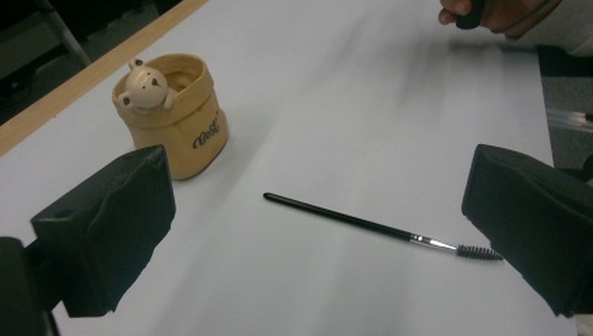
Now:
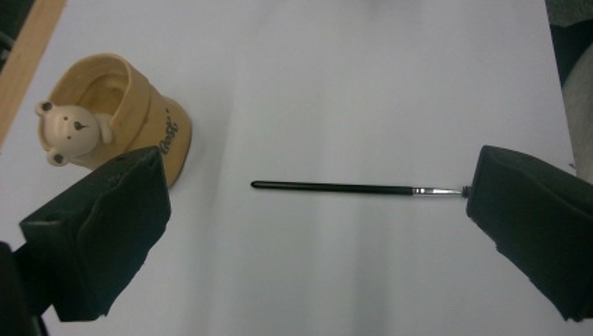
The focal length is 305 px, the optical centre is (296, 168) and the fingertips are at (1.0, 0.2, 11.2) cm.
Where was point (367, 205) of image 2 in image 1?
[367, 240]
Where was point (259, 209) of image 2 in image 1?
[264, 218]
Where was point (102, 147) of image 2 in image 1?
[160, 111]
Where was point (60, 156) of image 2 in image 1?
[128, 99]
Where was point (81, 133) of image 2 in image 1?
[154, 89]
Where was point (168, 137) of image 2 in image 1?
[209, 133]
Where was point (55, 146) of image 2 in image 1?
[129, 90]
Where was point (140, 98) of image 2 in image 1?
[203, 91]
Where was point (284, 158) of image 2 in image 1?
[300, 182]
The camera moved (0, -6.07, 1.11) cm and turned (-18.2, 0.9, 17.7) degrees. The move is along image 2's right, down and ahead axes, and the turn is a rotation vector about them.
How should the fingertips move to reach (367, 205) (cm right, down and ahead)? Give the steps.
In image 1: (367, 240)
Lens distortion: small
Corrected for the turn = (367, 240) rotated by (18.2, -0.9, -17.7) degrees = (365, 119)
Parallax in y = 119 - 205 = -86 px
Pixels from centre = 119 - 168 = -49 px
Depth = (focal length × move down - pixels from centre × move ahead) / parallax = (305 × (-6.07) - (-49) × 1.11) / (-86) = (-1851.35 - (-54.39)) / (-86) = -1796.96 / (-86) = 20.9 cm
Right of the camera = (x - centre x) × depth / focal length = (367 - 296) × 20.9 / 305 = 4.9 cm
Down from the camera = (y - centre y) × depth / focal length = (205 - 168) × 20.9 / 305 = 2.5 cm
Offset = (right, down, depth) - fingertips = (4.9, 2.5, 20.9) - (1.0, 0.2, 11.2) = (3.9, 2.3, 9.7) cm
Between the fingers? no
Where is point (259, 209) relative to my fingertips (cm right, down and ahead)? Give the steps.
In image 1: (264, 218)
Lens distortion: small
Corrected for the turn = (264, 218) rotated by (18.2, -0.9, -17.7) degrees = (261, 130)
Parallax in y = 130 - 209 = -79 px
Pixels from centre = 130 - 168 = -38 px
Depth = (focal length × move down - pixels from centre × move ahead) / parallax = (305 × (-6.07) - (-38) × 1.11) / (-79) = (-1851.35 - (-42.18)) / (-79) = -1809.17 / (-79) = 22.9 cm
Right of the camera = (x - centre x) × depth / focal length = (259 - 296) × 22.9 / 305 = -2.8 cm
Down from the camera = (y - centre y) × depth / focal length = (209 - 168) × 22.9 / 305 = 3.1 cm
Offset = (right, down, depth) - fingertips = (-2.8, 3.1, 22.9) - (1.0, 0.2, 11.2) = (-3.8, 2.9, 11.7) cm
Between the fingers? no
